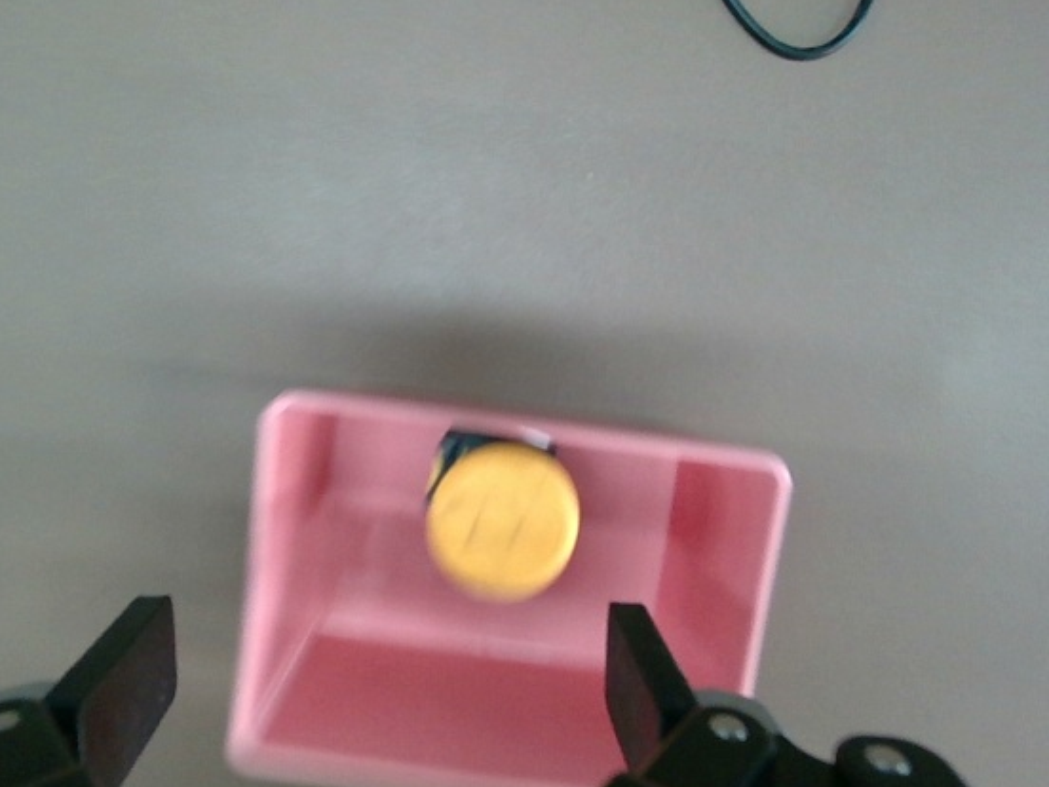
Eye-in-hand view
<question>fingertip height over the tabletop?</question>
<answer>11.5 cm</answer>
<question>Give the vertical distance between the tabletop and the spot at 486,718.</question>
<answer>3.4 cm</answer>
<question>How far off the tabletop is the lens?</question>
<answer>27.2 cm</answer>
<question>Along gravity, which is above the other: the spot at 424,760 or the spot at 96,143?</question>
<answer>the spot at 424,760</answer>
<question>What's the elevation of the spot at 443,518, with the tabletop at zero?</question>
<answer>8.0 cm</answer>
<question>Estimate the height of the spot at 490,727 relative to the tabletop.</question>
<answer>3.8 cm</answer>
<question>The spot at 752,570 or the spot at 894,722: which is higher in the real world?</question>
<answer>the spot at 752,570</answer>
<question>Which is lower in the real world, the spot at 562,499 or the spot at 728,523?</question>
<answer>the spot at 728,523</answer>
